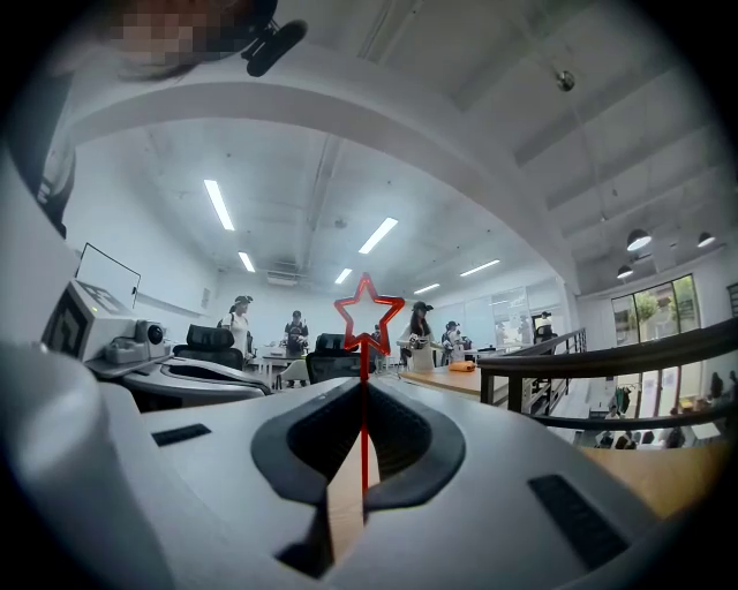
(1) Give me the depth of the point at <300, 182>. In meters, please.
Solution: Estimated at 2.545 m.
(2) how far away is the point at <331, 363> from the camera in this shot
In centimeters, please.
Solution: I'd estimate 138.6 cm.
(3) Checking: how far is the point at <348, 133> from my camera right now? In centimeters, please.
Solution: I'd estimate 77.9 cm.
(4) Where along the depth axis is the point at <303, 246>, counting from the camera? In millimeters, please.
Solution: Its depth is about 4502 mm.
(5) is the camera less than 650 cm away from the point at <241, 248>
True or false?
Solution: True.
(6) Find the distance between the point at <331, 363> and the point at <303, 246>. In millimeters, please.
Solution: roughly 3928 mm
